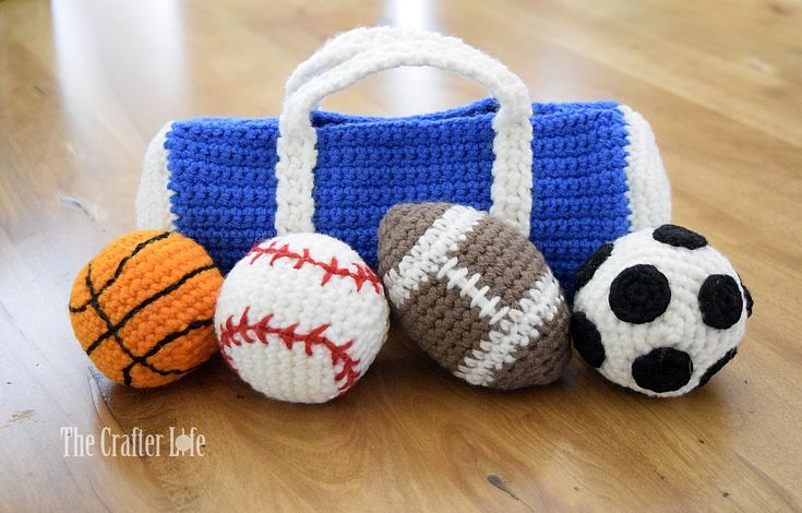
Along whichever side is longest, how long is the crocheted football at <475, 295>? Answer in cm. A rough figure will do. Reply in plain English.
Probably 10 centimeters.
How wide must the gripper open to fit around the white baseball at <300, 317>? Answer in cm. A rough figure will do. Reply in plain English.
roughly 7 centimeters
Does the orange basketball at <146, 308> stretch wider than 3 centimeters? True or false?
true
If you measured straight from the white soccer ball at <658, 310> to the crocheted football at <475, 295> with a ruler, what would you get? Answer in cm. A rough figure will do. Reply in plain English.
Roughly 7 centimeters in a straight line.
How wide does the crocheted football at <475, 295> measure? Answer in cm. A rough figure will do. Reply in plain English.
6 centimeters, roughly.
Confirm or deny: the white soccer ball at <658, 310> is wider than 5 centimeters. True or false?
true
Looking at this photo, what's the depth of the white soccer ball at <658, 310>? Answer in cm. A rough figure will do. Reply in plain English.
55 centimeters, roughly.
